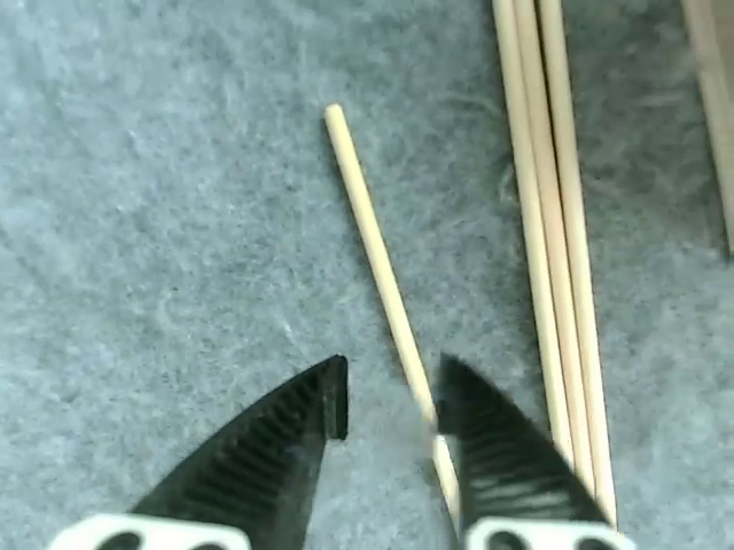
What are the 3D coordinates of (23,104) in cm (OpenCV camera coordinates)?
(-10.1, -4.8, 14.6)

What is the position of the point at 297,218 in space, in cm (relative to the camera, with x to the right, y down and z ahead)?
(-2.5, -1.7, 15.5)

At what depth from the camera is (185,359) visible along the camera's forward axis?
6.20 inches

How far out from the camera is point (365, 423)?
16.4 centimetres

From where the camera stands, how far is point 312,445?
0.104 meters

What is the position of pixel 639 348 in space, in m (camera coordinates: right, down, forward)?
(0.084, 0.024, 0.168)

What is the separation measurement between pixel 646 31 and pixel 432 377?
124 mm

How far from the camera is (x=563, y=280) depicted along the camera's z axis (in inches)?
6.30

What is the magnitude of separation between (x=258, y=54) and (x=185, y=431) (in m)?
0.115

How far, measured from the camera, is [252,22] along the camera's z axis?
147 mm

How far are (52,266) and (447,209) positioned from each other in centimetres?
11.8

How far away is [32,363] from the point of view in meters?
0.154

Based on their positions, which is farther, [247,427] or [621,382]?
[621,382]

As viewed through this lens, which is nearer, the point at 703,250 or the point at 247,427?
the point at 247,427

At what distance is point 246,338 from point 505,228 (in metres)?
0.087

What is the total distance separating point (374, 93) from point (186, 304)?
84mm

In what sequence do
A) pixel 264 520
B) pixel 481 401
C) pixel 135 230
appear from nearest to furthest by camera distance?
1. pixel 264 520
2. pixel 481 401
3. pixel 135 230

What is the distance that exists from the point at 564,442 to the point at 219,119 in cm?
14.5

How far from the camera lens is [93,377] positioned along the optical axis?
0.512 feet

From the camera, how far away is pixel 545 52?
0.152m

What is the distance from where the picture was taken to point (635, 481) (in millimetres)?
172

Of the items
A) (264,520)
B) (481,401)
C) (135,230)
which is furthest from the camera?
(135,230)
